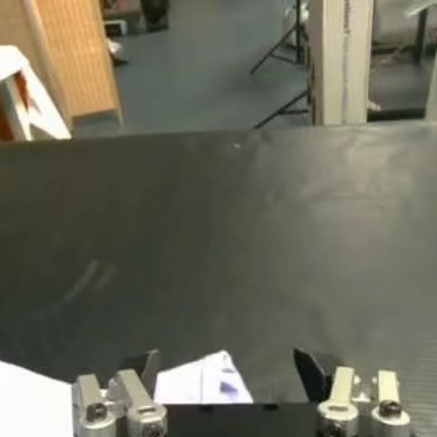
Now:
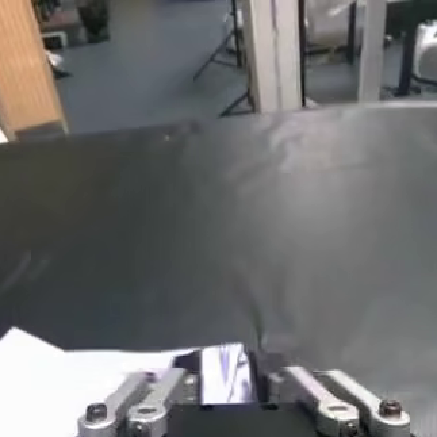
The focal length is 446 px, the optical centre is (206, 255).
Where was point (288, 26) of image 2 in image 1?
[362, 30]
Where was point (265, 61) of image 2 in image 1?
[333, 62]
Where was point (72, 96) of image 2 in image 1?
[129, 85]
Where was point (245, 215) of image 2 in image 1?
[320, 238]
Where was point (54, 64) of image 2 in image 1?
[113, 52]
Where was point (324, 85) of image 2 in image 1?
[386, 88]
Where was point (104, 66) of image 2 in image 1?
[162, 57]
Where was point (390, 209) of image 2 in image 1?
out of view
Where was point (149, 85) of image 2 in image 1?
[205, 78]
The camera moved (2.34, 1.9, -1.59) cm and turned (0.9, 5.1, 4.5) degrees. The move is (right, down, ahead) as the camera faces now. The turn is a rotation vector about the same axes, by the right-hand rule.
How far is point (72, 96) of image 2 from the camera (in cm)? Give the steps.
Match in image 1: (129, 85)
Lens distortion: small
Without the rotation = (129, 85) rotated by (-0.9, -5.1, -4.5) degrees = (75, 98)
Disparity in x = 75 - 72 = 3 px, too small to triangulate
Depth by eye ~ 324.3 cm
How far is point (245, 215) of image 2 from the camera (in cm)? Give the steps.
Match in image 1: (320, 238)
Lens distortion: small
Without the rotation = (320, 238) rotated by (-0.9, -5.1, -4.5) degrees = (277, 238)
Disparity in x = 277 - 245 = 32 px
Pixels from centre = 277 - 206 = 71 px
Depth = (focal length * move right - pixels from centre * move ahead) / disparity = (446 * 2.34 - 71 * (-1.59)) / 32 = (1043.64 - (-112.89)) / 32 = 1156.53 / 32 = 36.1 cm
